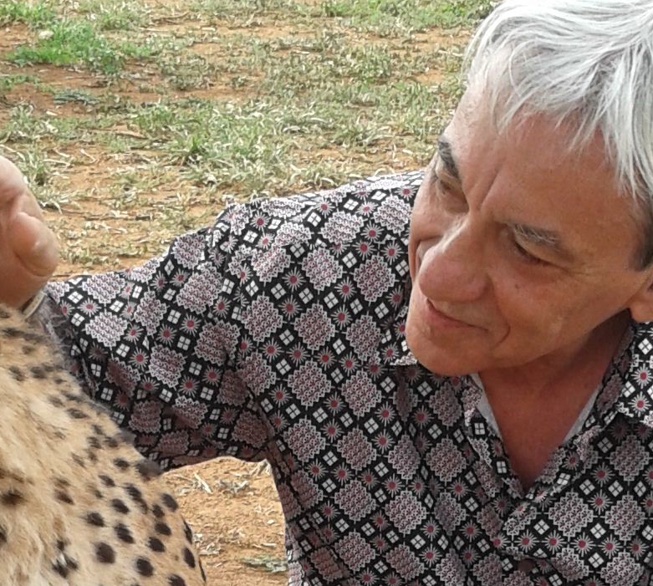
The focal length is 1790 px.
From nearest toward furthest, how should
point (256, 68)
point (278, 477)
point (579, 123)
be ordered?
point (579, 123)
point (278, 477)
point (256, 68)

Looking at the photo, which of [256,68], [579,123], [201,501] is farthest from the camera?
[256,68]

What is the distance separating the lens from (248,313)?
180 cm

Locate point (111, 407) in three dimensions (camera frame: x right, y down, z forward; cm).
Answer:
(-22, 12, 183)

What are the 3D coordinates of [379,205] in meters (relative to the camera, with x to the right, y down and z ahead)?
(0.05, -0.09, 1.85)

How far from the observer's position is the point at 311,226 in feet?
6.00

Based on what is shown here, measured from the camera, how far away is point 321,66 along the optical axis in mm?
6817

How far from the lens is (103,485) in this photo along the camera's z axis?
165 cm

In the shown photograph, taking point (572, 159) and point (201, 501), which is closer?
point (572, 159)

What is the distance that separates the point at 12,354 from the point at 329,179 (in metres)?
3.63

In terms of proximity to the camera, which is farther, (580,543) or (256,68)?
(256,68)

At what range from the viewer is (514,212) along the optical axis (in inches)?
62.6

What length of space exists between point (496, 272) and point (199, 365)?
362 millimetres

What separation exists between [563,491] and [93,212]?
325cm

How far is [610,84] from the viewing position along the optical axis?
5.13ft

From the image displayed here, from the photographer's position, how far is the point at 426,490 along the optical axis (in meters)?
1.79

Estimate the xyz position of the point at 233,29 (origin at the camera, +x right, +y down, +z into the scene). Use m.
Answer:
(-0.39, -1.10, 7.62)

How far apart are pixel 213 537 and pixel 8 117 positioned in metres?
2.96

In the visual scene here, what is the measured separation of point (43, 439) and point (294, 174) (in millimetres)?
3685

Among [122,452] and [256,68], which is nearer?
[122,452]

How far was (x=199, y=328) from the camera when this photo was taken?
181 centimetres

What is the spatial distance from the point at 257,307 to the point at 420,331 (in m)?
0.21

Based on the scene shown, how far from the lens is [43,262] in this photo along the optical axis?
1737 millimetres
